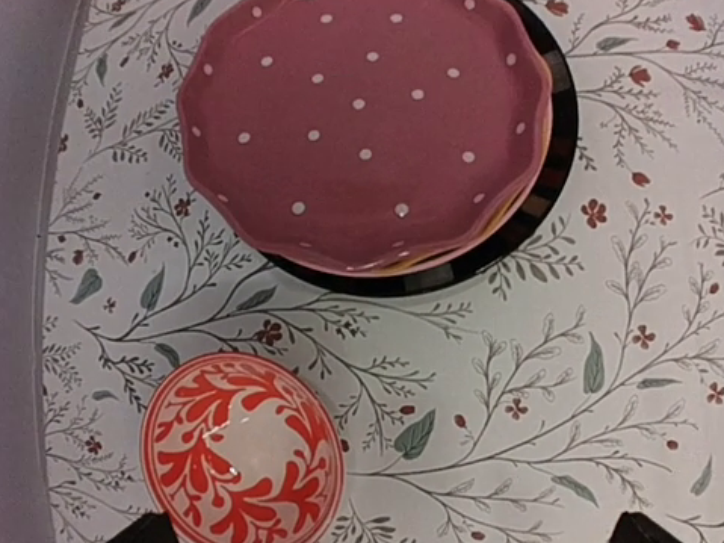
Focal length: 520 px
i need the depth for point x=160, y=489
~252mm

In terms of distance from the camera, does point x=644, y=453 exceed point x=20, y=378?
No

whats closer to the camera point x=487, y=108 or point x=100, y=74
Point x=487, y=108

